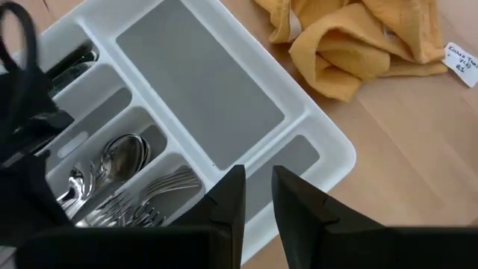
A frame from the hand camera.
gripper lateral delta to the yellow cloth seen at (367, 39) ... Right: 4.3in.
vertical aim offset for the yellow cloth seen at (367, 39), gripper frame ... Up: 2.3in.
jaw tip to the white label seen at (460, 60) distance ... 12.1in.
measured depth of the yellow cloth seen at (367, 39) ... 8.8in.
